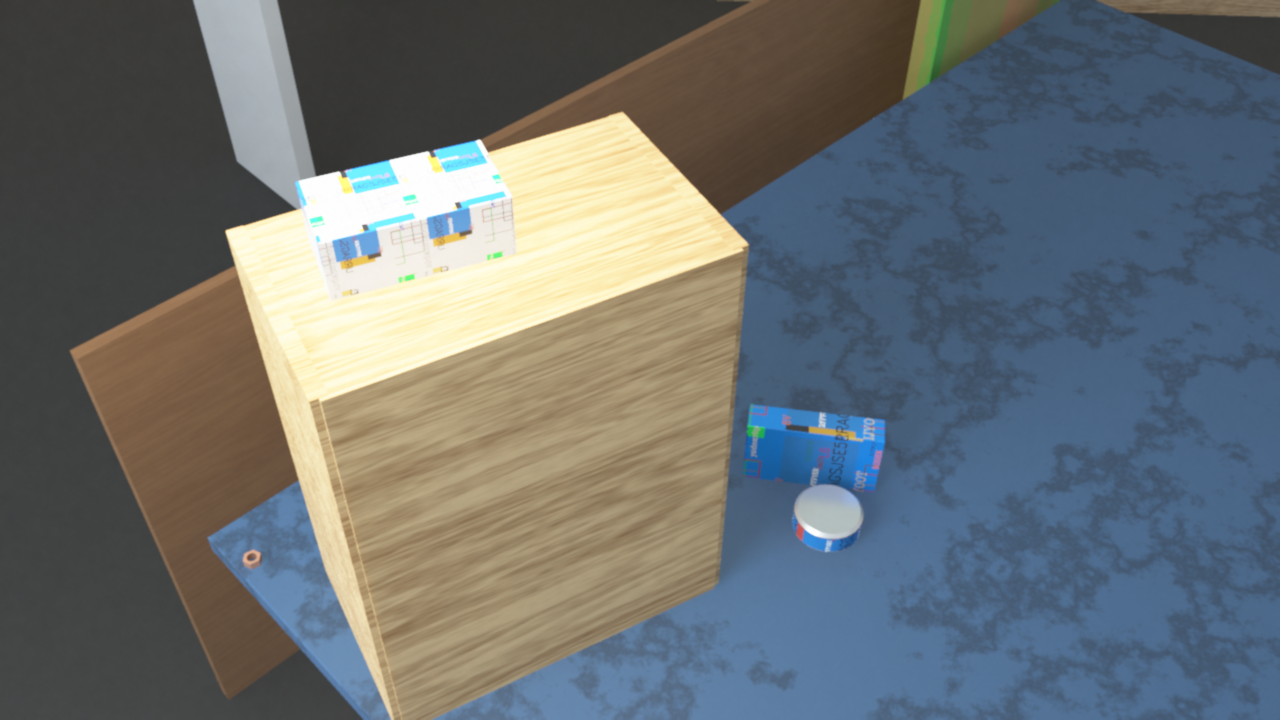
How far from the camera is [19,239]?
9.637 ft

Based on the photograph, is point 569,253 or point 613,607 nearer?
point 569,253

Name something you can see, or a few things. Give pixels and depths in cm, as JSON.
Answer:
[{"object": "box", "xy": [407, 219], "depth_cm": 102.7}]

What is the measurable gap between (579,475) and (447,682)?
300 millimetres

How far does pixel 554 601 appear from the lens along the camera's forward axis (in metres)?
1.317

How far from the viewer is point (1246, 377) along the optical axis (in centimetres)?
172.9

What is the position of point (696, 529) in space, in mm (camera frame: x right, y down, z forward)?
(63, 189, 1366)

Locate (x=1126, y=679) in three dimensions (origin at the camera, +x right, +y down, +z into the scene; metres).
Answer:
(0.550, 0.361, 1.388)

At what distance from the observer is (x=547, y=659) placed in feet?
4.548

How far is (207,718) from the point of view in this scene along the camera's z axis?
205.1 cm

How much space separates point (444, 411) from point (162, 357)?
0.718m

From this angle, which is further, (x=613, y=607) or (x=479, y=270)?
(x=613, y=607)

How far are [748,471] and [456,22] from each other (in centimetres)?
248.3

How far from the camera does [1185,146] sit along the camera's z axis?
2.128m

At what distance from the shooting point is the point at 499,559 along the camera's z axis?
47.99 inches

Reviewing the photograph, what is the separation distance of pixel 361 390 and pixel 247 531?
63.5 centimetres

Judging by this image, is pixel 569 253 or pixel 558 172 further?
pixel 558 172

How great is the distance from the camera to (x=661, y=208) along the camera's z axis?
1144 millimetres
